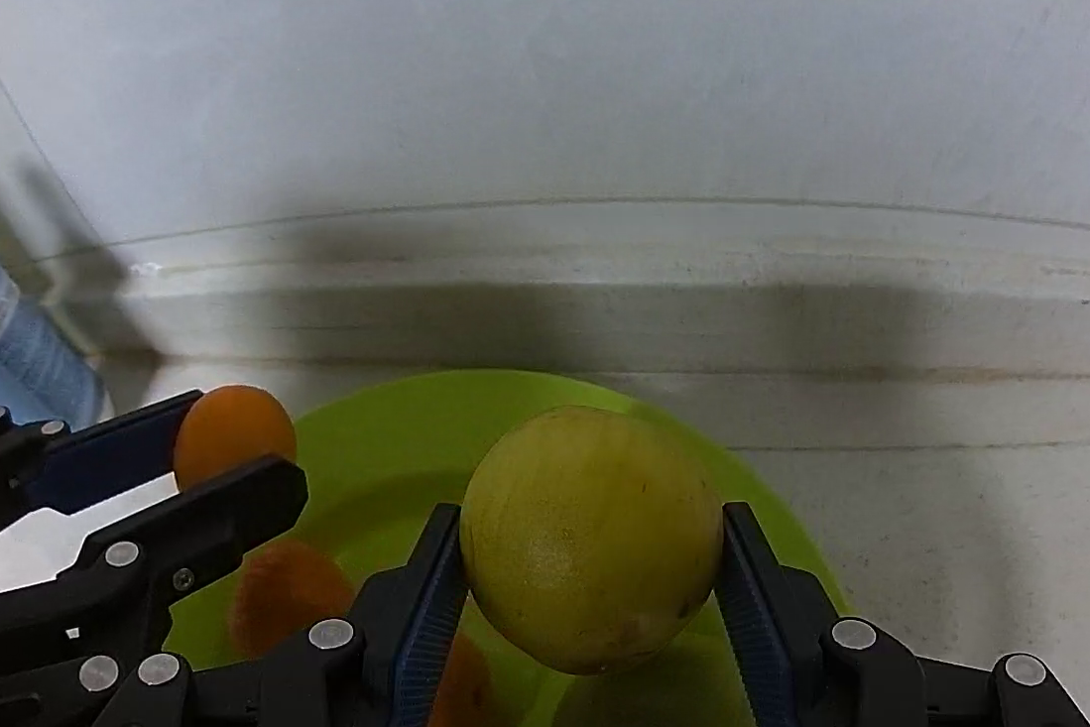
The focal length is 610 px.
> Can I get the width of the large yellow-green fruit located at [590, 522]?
Just about 1.8 in.
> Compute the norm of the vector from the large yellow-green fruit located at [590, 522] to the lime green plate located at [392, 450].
Estimated: 4.4 in.
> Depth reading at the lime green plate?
About 7.3 in.
